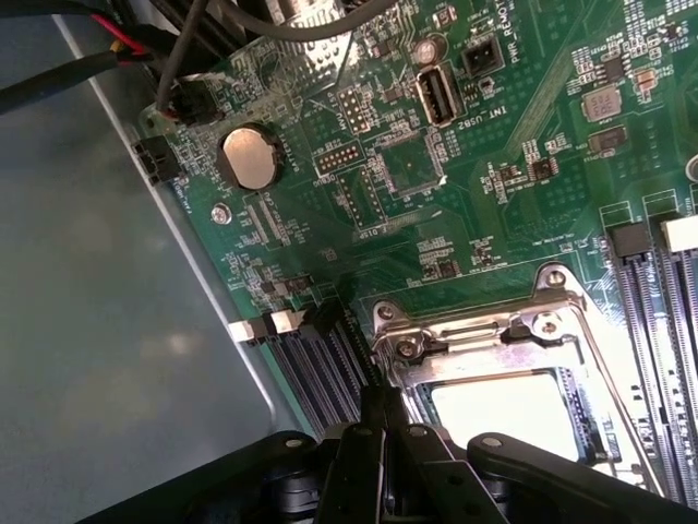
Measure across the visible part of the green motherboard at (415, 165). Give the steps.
Actual size ≈ 15.4 cm
Opposite edges: (182, 165), (684, 165)
Size in the image = 684 - 182 = 502 px
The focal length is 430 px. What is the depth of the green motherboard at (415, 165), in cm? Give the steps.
Distance = focal length · actual size / size in the image = 430 · 15.4 / 502 = 13.2 cm
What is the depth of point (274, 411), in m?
0.189
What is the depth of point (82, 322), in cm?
12.6
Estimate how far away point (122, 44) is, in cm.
12.4
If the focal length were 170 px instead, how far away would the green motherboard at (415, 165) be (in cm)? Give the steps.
Distance = focal length · actual size / size in the image = 170 · 15.4 / 502 = 5.2 cm
